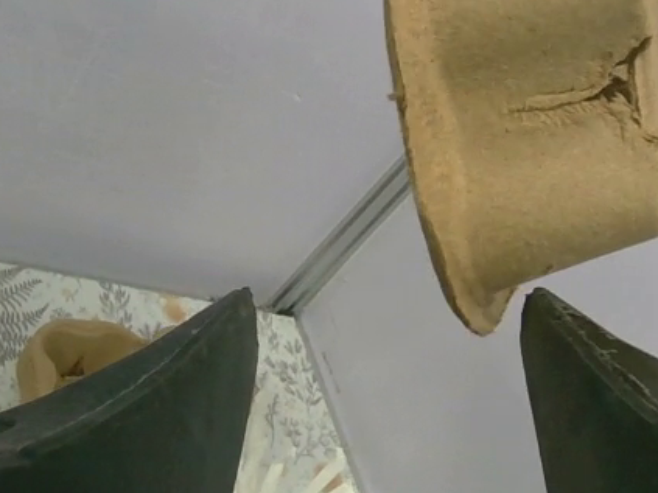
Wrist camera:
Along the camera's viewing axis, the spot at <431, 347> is 775 millimeters out.
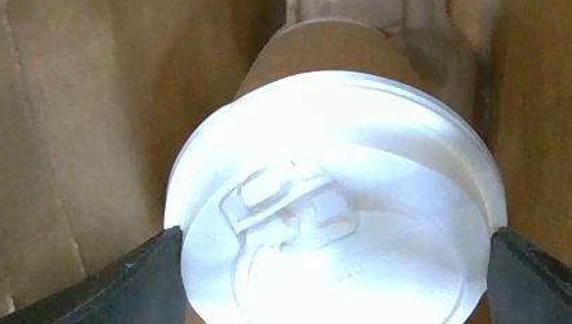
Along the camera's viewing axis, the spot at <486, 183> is 131 millimeters out.
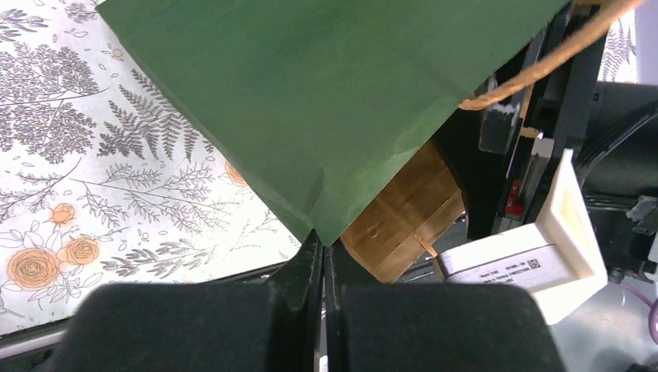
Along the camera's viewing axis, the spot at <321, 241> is 125 millimeters out.
